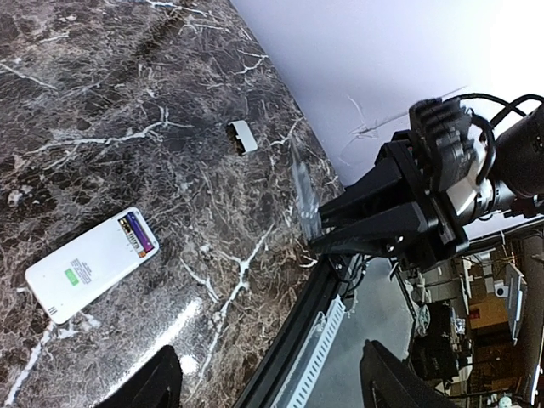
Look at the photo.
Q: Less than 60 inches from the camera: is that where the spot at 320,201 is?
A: Yes
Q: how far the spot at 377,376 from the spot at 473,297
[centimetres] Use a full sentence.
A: The spot at 377,376 and the spot at 473,297 are 472 centimetres apart.
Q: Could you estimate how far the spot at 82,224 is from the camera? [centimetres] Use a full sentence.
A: The spot at 82,224 appears at a camera distance of 24 centimetres.
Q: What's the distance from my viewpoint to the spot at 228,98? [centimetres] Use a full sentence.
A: Seen from the camera, the spot at 228,98 lies at a depth of 47 centimetres.
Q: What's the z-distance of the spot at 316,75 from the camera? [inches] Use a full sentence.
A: Seen from the camera, the spot at 316,75 lies at a depth of 27 inches.
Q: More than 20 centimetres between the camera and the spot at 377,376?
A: No
